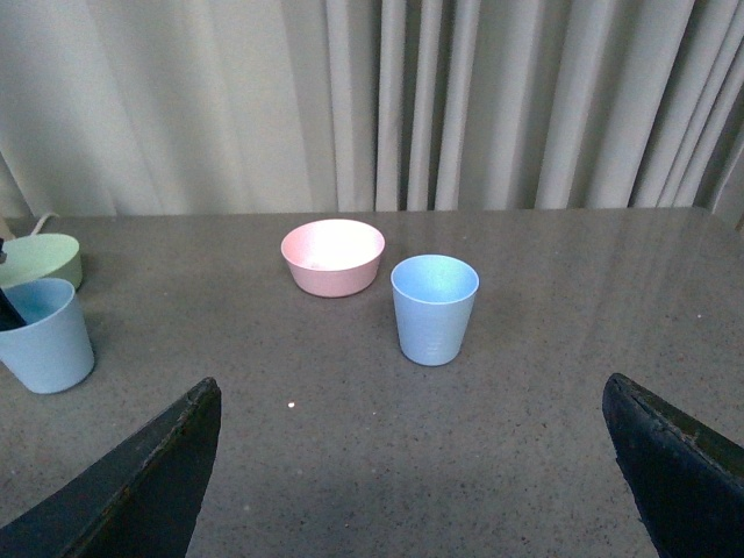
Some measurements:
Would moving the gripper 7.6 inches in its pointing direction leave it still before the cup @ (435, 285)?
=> yes
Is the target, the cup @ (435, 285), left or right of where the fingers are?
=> right
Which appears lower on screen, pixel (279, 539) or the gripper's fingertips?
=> pixel (279, 539)
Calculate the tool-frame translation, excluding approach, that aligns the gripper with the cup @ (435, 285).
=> right by 2.0 inches; down by 6.1 inches
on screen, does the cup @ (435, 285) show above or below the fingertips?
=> above
